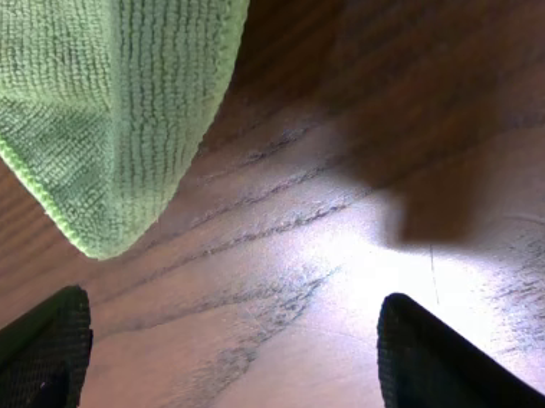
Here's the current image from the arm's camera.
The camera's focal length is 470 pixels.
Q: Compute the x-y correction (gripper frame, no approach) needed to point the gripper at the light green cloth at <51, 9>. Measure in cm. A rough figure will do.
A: Left 4 centimeters, up 6 centimeters.
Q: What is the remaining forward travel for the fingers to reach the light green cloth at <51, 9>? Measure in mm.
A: 45 millimeters.
